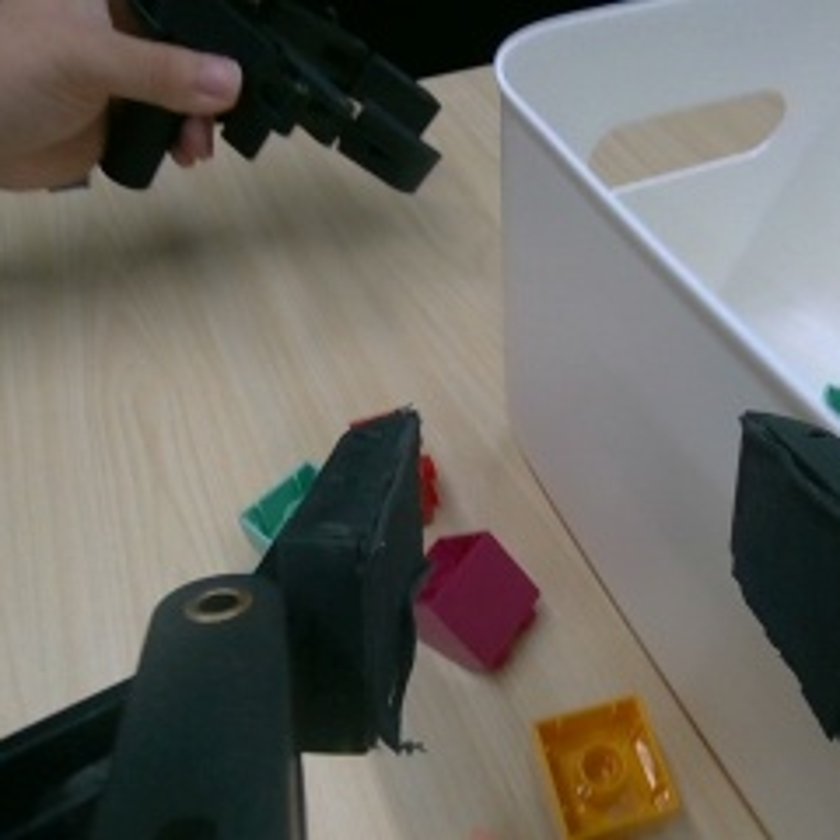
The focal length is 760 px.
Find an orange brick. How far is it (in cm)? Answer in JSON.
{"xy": [610, 768], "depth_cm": 21.0}
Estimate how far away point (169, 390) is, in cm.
31.8
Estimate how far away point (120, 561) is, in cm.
26.5
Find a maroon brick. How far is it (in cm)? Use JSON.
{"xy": [474, 596], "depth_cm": 23.1}
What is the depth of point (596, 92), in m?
0.232
